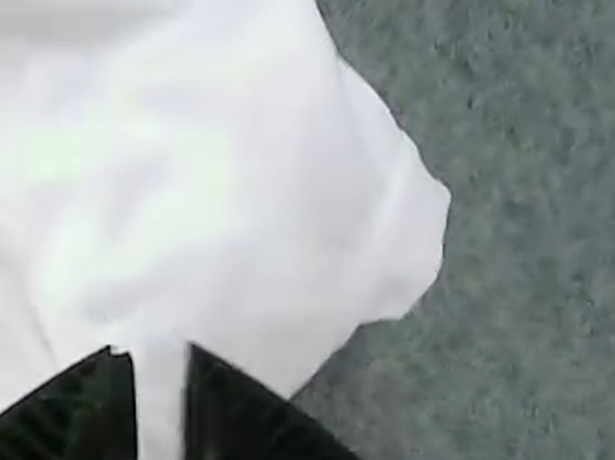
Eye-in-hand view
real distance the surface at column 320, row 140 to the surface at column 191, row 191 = 1.7 in.
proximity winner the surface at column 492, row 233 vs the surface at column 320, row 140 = The surface at column 320, row 140.
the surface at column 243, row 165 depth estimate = 9.4 in.
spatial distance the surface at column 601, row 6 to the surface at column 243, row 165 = 7.3 in.
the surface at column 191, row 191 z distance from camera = 9.2 in.
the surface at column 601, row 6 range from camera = 13.8 in.
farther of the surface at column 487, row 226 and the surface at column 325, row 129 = The surface at column 487, row 226.
